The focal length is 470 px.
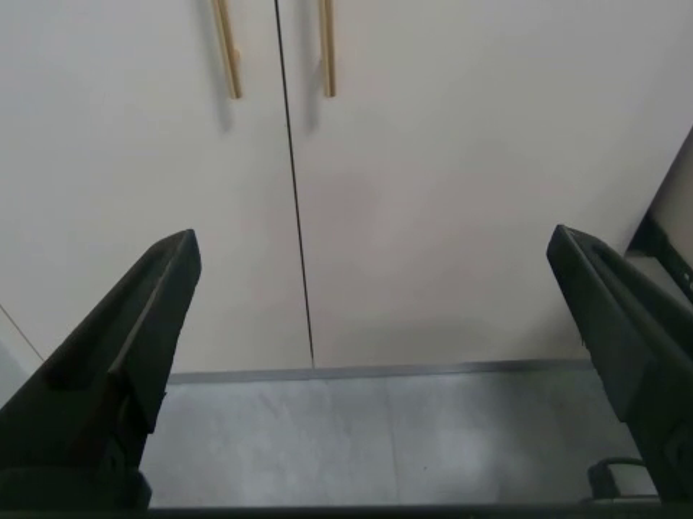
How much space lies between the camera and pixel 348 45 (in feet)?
1.232

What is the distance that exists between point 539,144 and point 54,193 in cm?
47.5

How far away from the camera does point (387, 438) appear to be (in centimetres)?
71.5

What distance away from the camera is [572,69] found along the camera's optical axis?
398 millimetres

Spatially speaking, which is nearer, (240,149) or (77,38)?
(77,38)

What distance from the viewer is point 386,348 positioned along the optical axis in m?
0.651

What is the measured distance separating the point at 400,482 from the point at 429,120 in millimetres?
514

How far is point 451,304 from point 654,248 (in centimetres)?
25.4

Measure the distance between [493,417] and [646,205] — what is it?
0.398 metres

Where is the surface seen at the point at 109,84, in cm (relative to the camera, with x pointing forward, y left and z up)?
(39.1, 19.8, 14.6)

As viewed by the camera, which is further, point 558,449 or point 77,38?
point 558,449

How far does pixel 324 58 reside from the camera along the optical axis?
14.78 inches

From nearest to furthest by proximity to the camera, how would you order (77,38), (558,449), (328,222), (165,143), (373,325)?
(77,38)
(165,143)
(328,222)
(373,325)
(558,449)

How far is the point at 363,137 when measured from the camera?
0.432 meters

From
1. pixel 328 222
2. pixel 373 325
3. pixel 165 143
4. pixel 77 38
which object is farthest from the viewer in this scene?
pixel 373 325

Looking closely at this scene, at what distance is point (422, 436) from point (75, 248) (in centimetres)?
54.1

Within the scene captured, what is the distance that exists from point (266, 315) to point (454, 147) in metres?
0.308

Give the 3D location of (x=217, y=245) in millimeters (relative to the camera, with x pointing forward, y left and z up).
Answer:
(515, 141, 15)

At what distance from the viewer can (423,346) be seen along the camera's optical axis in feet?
2.149

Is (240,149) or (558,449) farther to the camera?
(558,449)

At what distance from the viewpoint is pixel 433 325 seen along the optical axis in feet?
2.046

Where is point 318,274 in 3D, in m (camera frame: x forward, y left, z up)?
(0.549, 0.033, -0.018)

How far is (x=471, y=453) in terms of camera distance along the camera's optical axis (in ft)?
2.316
